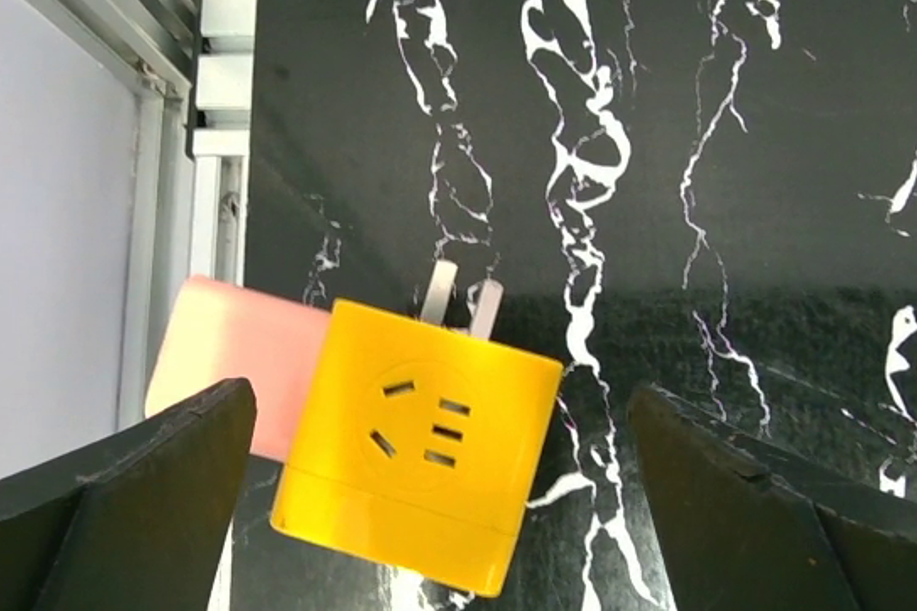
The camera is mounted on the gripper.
Would denying that the pale pink plug near x=228, y=331 is to the left of the yellow socket block near x=423, y=426 be a mistake?
(A) no (B) yes
B

Compared with the pale pink plug near x=228, y=331, which side edge of the frame is the yellow socket block near x=423, y=426 farther from, left or right?
(A) right (B) left
B

